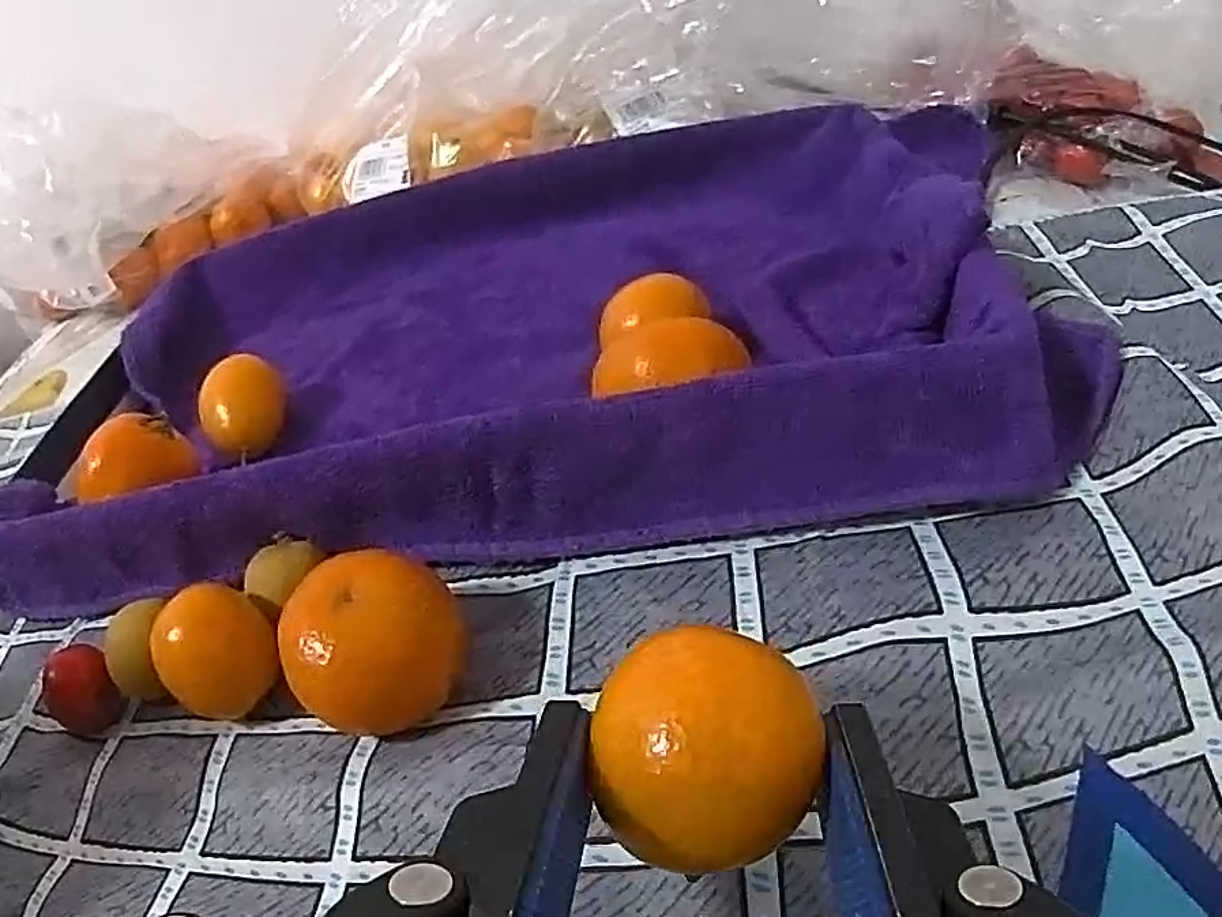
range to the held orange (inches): 4
